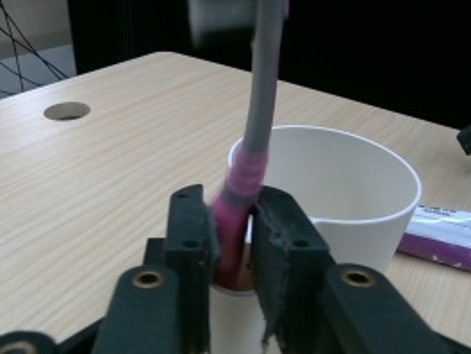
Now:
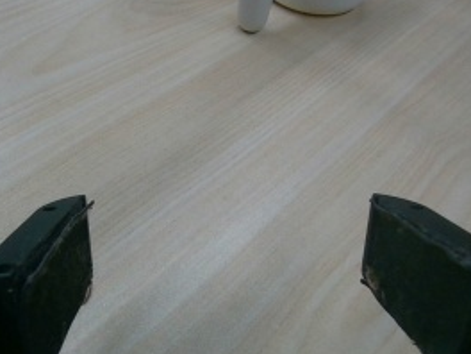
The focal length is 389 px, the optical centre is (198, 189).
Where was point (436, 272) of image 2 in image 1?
on the gripper
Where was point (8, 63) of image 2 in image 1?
out of view
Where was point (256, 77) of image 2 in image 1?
out of view
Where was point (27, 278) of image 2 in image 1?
on the gripper
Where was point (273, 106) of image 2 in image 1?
out of view
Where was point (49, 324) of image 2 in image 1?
on the gripper
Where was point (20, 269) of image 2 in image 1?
on the gripper
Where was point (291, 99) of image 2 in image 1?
out of view
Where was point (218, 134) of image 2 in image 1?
out of view
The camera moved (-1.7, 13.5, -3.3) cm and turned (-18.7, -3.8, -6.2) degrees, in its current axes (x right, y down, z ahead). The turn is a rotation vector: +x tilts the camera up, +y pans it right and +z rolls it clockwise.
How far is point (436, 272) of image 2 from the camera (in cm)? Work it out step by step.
Same point in image 1: it moves with the camera, so can't triangulate
Depth by eye ≈ 7.2 cm
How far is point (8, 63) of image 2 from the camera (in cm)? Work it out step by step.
Same point in image 1: out of view, so can't triangulate
Depth by eye ≈ 19.3 cm
